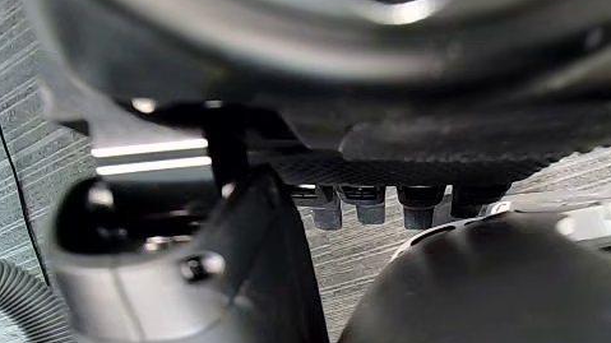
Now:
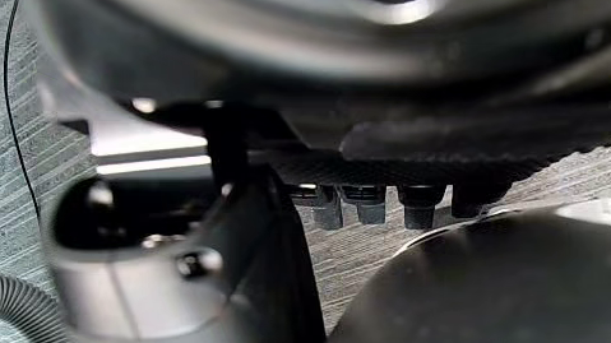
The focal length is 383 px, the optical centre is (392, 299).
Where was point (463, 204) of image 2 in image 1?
on the gripper
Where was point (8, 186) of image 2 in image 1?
out of view
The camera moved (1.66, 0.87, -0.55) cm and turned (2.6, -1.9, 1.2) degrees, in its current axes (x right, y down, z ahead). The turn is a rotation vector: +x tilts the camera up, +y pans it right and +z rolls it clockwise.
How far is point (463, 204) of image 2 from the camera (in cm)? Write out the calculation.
In image 1: it moves with the camera, so can't triangulate
Depth ≈ 12.0 cm
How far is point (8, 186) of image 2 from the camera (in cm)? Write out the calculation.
In image 1: out of view, so can't triangulate
Depth ≈ 84.7 cm
